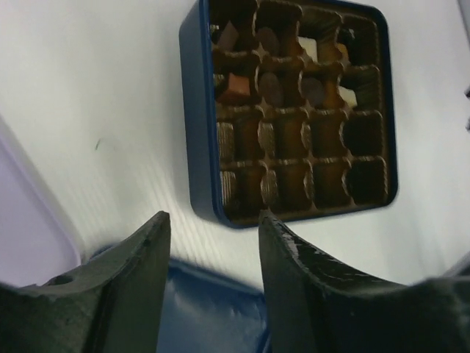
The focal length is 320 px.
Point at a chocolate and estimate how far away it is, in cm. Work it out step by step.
Pixel: (270, 87)
Edges: (258, 90), (282, 90)
Apparent size = 282 - 258 = 24 px
Actual size ~ 2.2 cm
Depth = focal length * actual size / apparent size = 320 * 2.2 / 24 = 29.3 cm
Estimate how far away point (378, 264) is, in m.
0.361
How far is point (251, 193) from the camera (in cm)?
26.1
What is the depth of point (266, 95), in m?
0.269
